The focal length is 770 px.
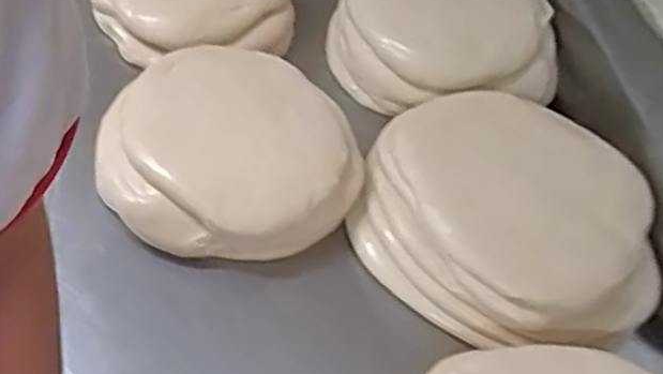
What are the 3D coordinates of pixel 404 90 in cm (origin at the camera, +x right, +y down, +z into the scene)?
(8.3, -11.7, 98.4)

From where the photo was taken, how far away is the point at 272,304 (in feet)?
2.56

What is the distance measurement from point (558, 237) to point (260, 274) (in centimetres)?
28.7

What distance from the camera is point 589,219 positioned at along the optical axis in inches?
32.19

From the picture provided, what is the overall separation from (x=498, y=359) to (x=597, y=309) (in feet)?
0.34

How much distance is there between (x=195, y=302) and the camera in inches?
29.32

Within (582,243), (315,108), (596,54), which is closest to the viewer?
(582,243)

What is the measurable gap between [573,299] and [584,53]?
368 millimetres

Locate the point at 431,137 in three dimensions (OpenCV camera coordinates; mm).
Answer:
(98, -50, 839)

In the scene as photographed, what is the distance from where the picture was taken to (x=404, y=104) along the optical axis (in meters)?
0.99

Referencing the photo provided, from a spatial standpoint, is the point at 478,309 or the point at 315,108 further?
the point at 315,108

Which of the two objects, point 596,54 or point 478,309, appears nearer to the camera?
point 478,309

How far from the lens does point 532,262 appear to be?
742mm

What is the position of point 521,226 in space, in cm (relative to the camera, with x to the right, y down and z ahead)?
(16.5, 3.7, 73.7)

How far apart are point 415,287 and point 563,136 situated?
235 millimetres

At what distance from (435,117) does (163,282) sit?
356mm

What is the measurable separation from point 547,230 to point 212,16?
0.49 metres

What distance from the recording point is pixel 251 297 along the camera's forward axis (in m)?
0.78

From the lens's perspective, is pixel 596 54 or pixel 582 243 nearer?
pixel 582 243

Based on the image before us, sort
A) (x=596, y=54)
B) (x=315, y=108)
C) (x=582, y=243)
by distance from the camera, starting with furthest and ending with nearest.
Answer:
(x=596, y=54) → (x=315, y=108) → (x=582, y=243)

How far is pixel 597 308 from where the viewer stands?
747 millimetres

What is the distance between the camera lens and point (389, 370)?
2.492 feet

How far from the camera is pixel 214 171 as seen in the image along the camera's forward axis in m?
0.78
